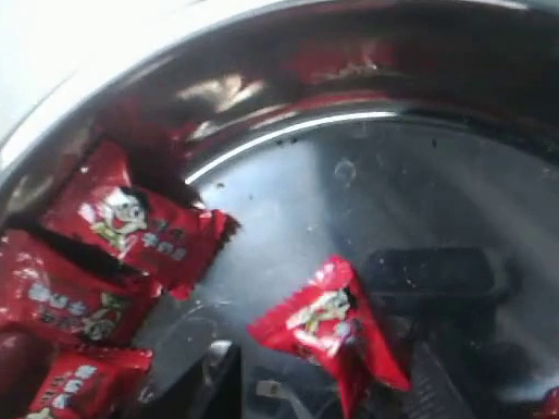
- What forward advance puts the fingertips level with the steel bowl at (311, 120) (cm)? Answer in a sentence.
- For the fingertips to be even with the steel bowl at (311, 120), the arm must advance 4.7 cm.
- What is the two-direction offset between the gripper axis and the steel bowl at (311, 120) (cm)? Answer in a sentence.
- The in-plane displacement from the gripper axis to the steel bowl at (311, 120) amounts to 0.4 cm to the left and 5.1 cm up.
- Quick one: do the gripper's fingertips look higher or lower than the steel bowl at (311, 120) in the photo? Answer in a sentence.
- In the photo, the gripper's fingertips appear lower than the steel bowl at (311, 120).
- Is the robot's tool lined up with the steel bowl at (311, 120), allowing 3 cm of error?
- nope
